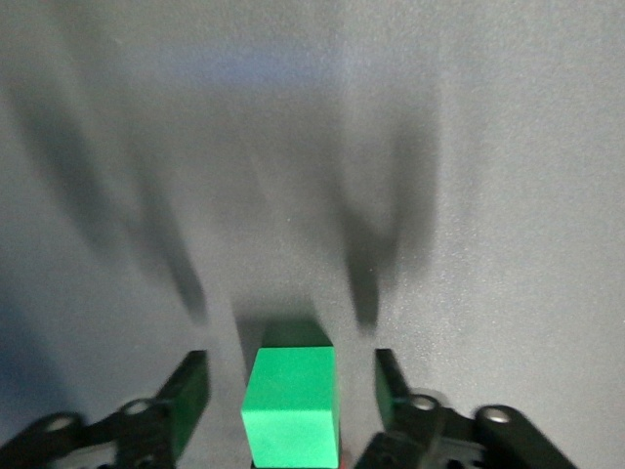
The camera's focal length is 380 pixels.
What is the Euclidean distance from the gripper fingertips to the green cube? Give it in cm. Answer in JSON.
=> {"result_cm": 3.0}
